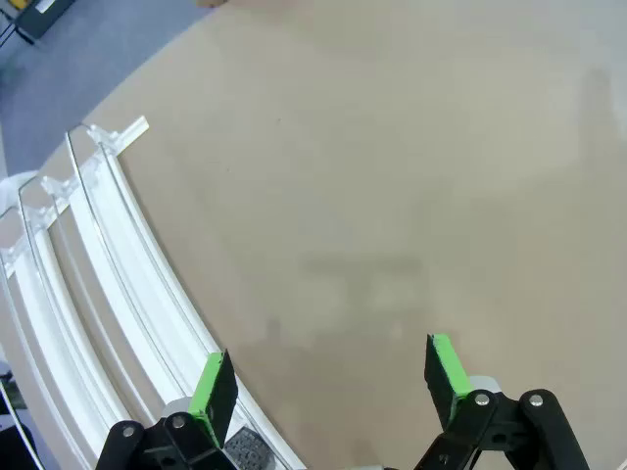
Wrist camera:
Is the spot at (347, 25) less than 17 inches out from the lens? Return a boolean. true
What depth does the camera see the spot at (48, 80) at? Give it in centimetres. 113.6 centimetres
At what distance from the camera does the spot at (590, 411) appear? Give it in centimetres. 20.6 centimetres
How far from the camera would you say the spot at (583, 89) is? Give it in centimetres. 23.5 centimetres
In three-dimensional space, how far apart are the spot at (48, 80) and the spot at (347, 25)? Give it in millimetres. 1648 millimetres
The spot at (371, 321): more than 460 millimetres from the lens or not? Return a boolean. false
